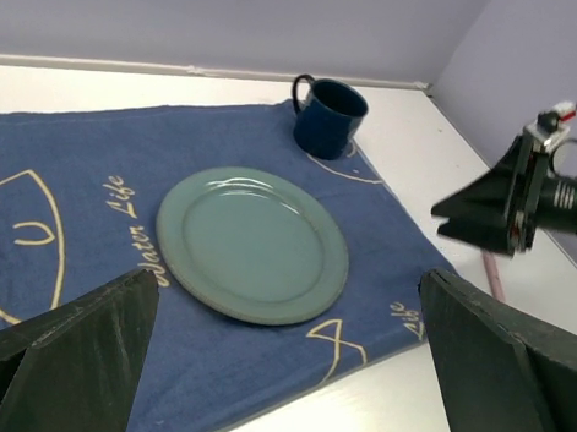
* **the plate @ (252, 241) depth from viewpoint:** 54.3 centimeters
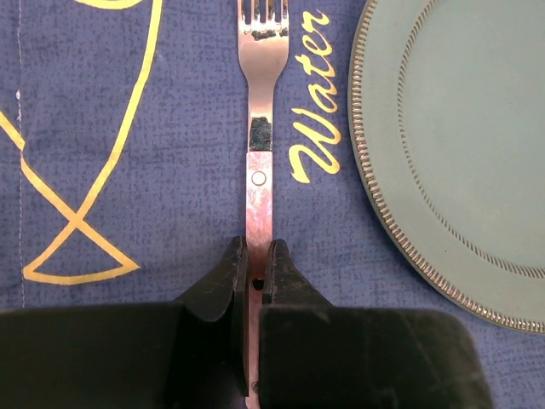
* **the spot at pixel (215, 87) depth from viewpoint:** 15.2 centimeters
